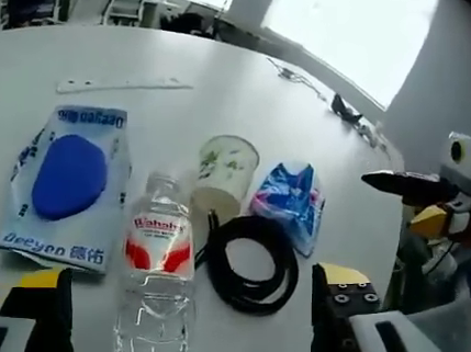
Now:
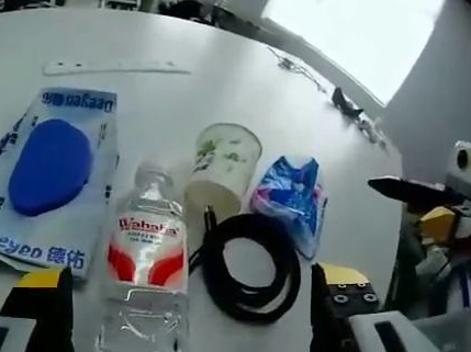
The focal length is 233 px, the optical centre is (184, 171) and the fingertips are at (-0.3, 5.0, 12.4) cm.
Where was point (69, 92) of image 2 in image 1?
[83, 110]
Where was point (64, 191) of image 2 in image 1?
[83, 197]
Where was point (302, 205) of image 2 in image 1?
[299, 208]
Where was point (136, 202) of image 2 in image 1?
[149, 205]
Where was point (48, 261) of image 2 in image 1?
[71, 258]
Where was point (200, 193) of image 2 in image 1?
[204, 198]
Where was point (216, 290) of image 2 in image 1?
[220, 284]
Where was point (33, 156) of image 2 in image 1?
[53, 167]
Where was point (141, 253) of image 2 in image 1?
[154, 246]
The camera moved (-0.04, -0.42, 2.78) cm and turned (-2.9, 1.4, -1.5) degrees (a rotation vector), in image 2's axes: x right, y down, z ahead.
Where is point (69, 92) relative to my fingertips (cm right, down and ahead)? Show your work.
Same point in image 1: (83, 110)
Lens distortion: too large to triangulate
Depth by eye: about 24.1 cm
Right of the camera: about -13.6 cm
Down from the camera: about -9.3 cm
From the fingertips = (right, down, depth) - fingertips = (-13.6, -9.3, 24.1) - (-0.3, 5.0, 12.4) = (-13.3, -14.3, 11.7) cm
If I closed now, would that point be between the fingertips? no
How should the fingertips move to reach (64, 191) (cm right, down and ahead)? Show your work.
Same point in image 1: (83, 197)
Lens distortion: too large to triangulate
Depth by eye: about 17.8 cm
Right of the camera: about -10.2 cm
Down from the camera: about 1.7 cm
From the fingertips = (right, down, depth) - fingertips = (-10.2, 1.7, 17.8) - (-0.3, 5.0, 12.4) = (-9.9, -3.3, 5.4) cm
If I closed now, would that point be between the fingertips? no
